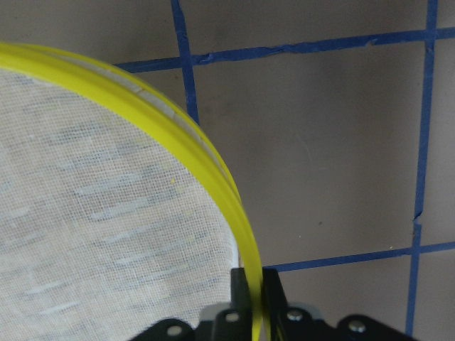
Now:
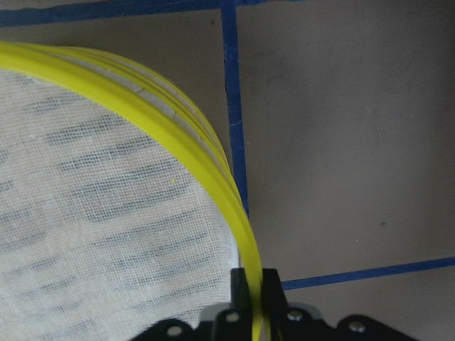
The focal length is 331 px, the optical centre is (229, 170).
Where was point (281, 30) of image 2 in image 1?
[226, 81]
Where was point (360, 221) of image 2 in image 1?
[300, 221]
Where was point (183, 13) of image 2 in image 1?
[155, 71]
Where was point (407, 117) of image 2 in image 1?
[329, 141]
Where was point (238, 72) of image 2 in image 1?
[197, 111]
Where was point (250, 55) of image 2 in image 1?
[205, 98]
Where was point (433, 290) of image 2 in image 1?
[369, 279]
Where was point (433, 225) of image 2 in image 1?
[361, 225]
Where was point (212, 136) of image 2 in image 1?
hidden
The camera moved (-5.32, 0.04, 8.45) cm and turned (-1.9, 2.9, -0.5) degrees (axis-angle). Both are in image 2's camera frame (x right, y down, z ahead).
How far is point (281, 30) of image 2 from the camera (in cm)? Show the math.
Match in image 1: (226, 81)
Lens distortion: small
With the camera's turn undone = (226, 81) rotated by (1.9, -2.9, 0.5) degrees = (210, 69)
Parallax in x = 210 - 281 = -71 px
Pixels from centre = 210 - 229 = -19 px
Depth = (focal length × move right - pixels from centre × move ahead) / parallax = (331 × (-5.32) - (-19) × 8.45) / (-71) = (-1760.92 - (-160.55)) / (-71) = -1600.37 / (-71) = 22.5 cm
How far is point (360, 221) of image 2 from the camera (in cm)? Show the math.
Match in image 1: (300, 221)
Lens distortion: small
With the camera's turn undone = (300, 221) rotated by (1.9, -2.9, 0.5) degrees = (282, 210)
Parallax in x = 282 - 360 = -78 px
Pixels from centre = 282 - 229 = 53 px
Depth = (focal length × move right - pixels from centre × move ahead) / parallax = (331 × (-5.32) - 53 × 8.45) / (-78) = (-1760.92 - 447.85) / (-78) = -2208.77 / (-78) = 28.3 cm
